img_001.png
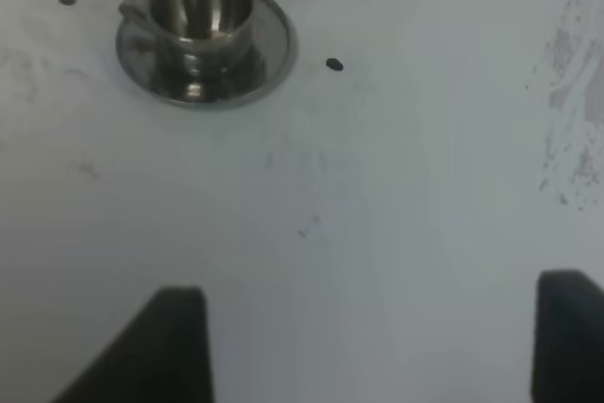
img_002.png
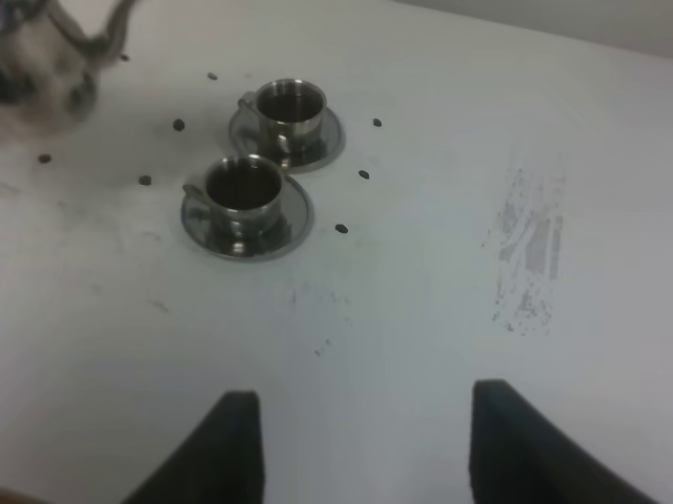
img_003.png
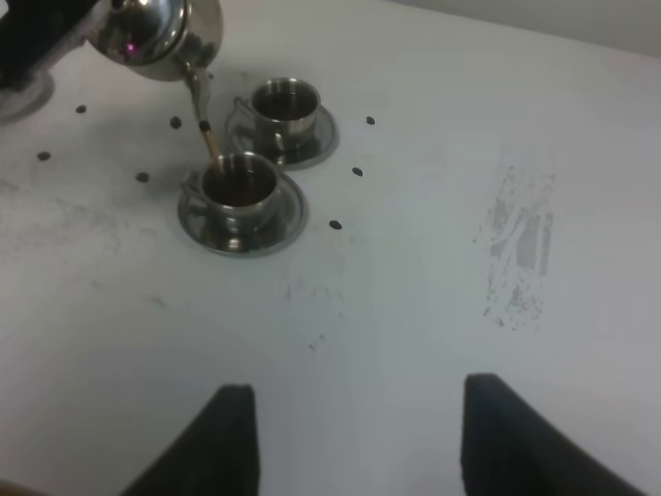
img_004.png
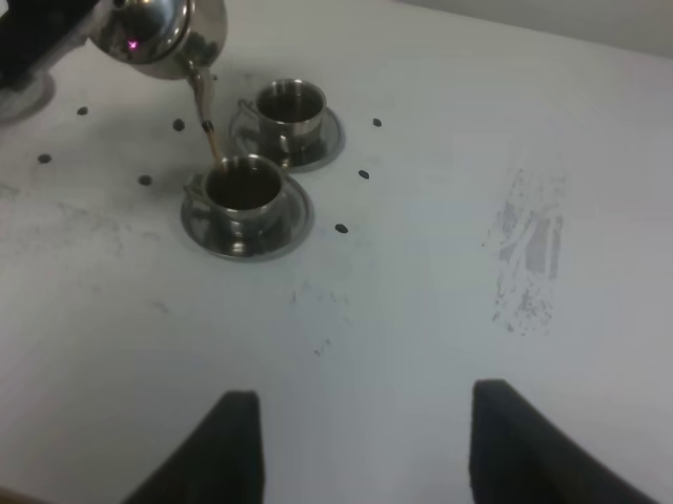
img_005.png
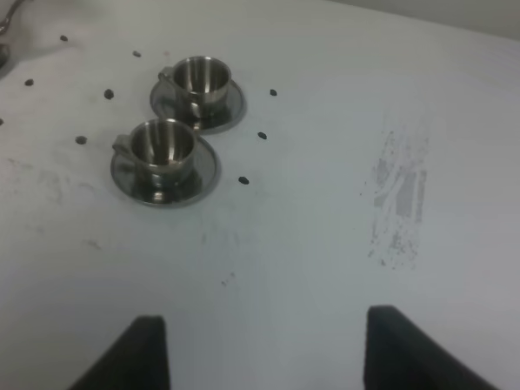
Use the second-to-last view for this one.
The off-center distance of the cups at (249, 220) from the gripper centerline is 0.063 m to the left.
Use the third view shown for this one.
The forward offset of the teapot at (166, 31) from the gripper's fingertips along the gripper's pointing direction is 0.288 m.
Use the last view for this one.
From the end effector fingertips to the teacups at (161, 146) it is 0.365 m.
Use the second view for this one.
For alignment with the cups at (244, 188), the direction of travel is left.
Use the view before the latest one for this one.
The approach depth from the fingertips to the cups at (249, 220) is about 0.313 m.
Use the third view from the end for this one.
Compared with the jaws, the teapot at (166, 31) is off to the left.
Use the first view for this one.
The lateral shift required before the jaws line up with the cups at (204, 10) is 0.071 m to the left.
